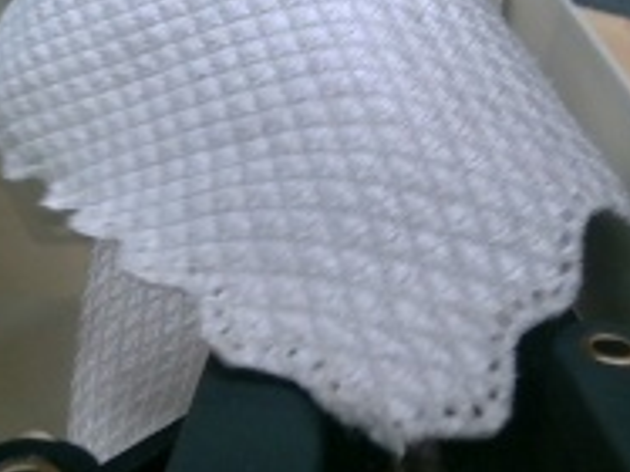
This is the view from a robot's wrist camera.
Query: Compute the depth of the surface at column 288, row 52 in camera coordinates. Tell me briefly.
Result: From the lens, the surface at column 288, row 52 is about 78 millimeters away.
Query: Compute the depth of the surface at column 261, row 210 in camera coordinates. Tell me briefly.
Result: From the lens, the surface at column 261, row 210 is about 77 millimeters away.
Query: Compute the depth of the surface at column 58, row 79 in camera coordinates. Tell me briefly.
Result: From the lens, the surface at column 58, row 79 is about 82 millimeters away.
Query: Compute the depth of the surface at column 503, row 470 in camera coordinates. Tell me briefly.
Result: From the lens, the surface at column 503, row 470 is about 80 millimeters away.
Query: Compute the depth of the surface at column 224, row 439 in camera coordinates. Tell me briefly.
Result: From the lens, the surface at column 224, row 439 is about 63 millimeters away.
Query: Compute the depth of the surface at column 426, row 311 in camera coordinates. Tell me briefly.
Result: From the lens, the surface at column 426, row 311 is about 74 millimeters away.
